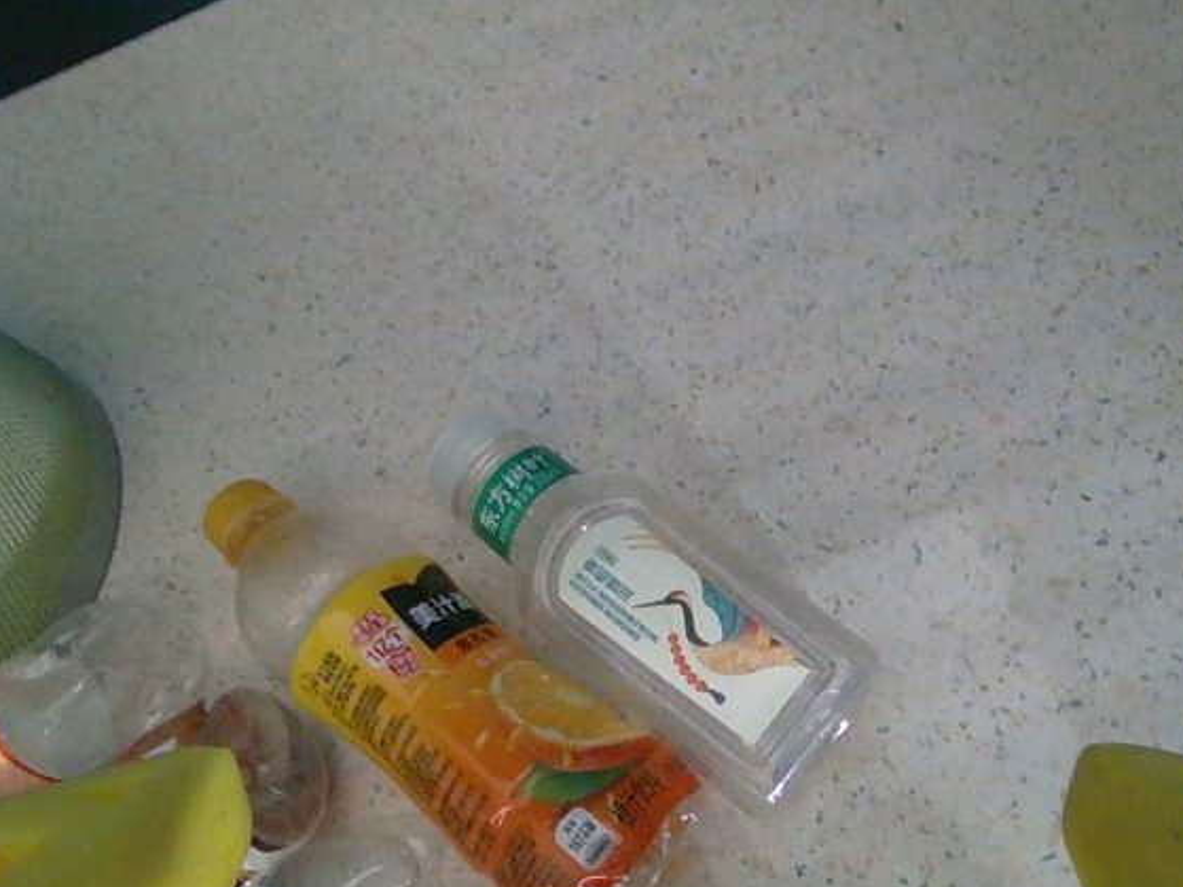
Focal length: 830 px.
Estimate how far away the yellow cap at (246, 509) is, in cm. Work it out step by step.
Physical size ≈ 2.8 cm
Endpoints: (212, 543), (270, 487)
Size in the image = sqrt((270 - 212)^2 + (543 - 487)^2) = 81 px
Depth = focal length * physical size / size in the image = 830 * 2.8 / 81 = 28.7 cm
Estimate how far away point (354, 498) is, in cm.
34.2
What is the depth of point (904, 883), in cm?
24.8
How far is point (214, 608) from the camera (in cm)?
33.9
